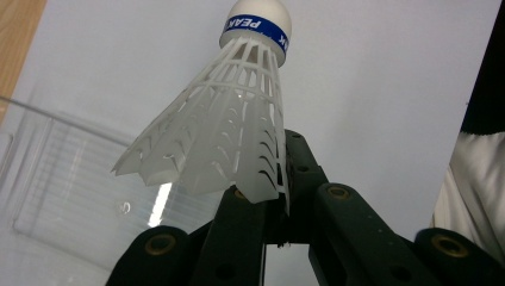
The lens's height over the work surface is 28.1 centimeters.
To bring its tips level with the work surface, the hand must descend 16.7 centimeters.
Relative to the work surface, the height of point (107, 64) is 0.0 centimeters.
